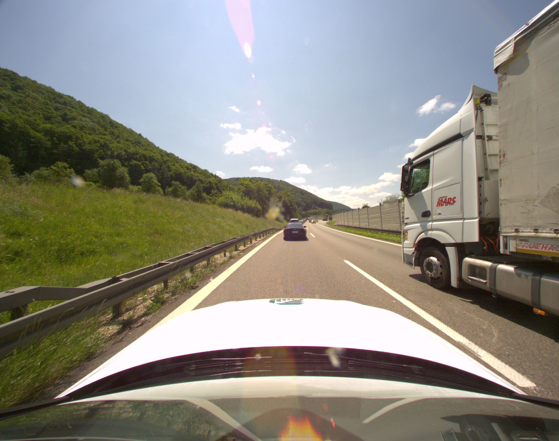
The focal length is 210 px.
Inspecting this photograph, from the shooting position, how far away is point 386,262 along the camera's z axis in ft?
24.8

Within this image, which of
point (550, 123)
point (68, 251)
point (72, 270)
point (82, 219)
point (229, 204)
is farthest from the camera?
point (229, 204)

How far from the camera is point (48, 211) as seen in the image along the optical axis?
786 centimetres

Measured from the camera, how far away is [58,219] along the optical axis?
7.70 meters

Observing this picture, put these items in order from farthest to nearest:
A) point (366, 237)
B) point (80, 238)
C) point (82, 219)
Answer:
point (366, 237)
point (82, 219)
point (80, 238)

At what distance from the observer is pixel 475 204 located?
3610mm

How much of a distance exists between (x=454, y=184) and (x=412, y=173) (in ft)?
3.61

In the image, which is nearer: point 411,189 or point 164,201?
point 411,189

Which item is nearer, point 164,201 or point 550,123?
point 550,123

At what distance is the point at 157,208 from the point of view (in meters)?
15.3

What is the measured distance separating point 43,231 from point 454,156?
11299mm

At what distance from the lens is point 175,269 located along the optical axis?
469 centimetres

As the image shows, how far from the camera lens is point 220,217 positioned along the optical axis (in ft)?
81.7

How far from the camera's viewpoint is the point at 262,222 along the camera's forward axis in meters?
40.5

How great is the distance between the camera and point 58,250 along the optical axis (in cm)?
616

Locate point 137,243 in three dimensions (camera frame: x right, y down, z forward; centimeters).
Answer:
(-614, 102, 880)

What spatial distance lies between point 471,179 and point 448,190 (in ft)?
1.65

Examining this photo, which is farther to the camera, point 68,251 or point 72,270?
point 68,251

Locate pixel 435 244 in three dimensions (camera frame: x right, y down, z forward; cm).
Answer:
(363, 58, 497)

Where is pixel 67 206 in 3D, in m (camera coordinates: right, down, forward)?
(-9.27, -0.56, 8.98)

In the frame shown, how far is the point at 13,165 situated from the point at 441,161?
8217 centimetres

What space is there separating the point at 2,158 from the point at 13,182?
6715 centimetres

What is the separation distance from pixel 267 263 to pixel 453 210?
5488mm
